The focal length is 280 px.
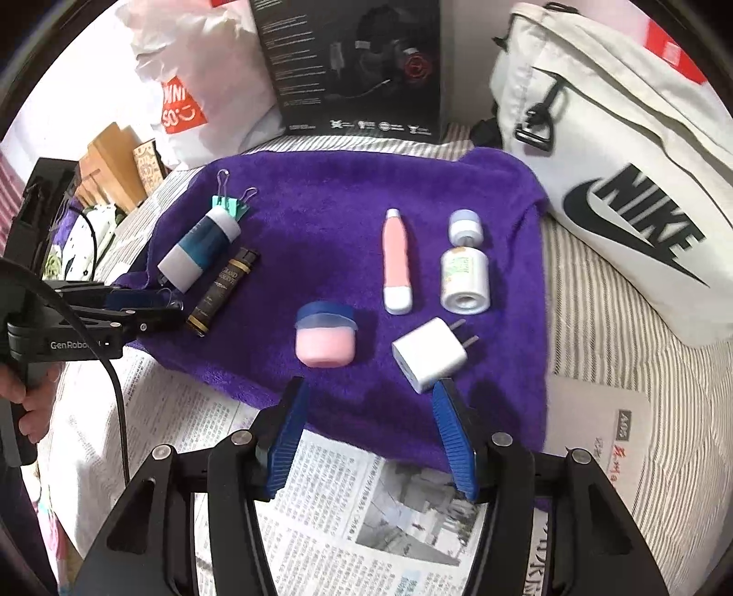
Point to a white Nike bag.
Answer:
(618, 193)

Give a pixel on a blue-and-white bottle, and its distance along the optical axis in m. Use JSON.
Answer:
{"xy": [199, 250], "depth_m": 0.191}

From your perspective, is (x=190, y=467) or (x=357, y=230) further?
(x=357, y=230)

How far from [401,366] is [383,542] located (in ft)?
0.34

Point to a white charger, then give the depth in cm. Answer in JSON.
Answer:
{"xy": [430, 353], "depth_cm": 13.6}

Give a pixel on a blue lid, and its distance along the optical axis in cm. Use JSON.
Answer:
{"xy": [326, 309], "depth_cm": 16.0}

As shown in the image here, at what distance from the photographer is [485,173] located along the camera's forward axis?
0.19 metres

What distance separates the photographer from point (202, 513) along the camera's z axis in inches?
4.84

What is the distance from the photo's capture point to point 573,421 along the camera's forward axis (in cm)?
12.8

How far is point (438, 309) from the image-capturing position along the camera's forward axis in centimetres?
17.4

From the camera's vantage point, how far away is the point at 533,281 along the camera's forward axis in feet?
0.47

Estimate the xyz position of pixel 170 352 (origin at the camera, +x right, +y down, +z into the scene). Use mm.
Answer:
(-130, 26, 147)

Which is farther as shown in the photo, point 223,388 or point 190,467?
point 223,388

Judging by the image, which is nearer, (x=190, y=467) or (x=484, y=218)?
(x=190, y=467)

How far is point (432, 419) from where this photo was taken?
14.2cm

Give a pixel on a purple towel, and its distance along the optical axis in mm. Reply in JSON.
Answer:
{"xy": [320, 196], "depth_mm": 239}

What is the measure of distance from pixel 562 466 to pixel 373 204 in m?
0.22

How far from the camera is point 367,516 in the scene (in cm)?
12.4

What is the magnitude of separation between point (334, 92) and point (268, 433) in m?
0.34

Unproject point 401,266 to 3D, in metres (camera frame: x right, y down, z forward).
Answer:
(0.018, -0.029, 0.178)

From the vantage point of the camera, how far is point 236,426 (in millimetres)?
155

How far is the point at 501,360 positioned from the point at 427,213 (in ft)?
0.42

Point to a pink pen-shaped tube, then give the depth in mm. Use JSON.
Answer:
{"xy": [396, 261], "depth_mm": 181}
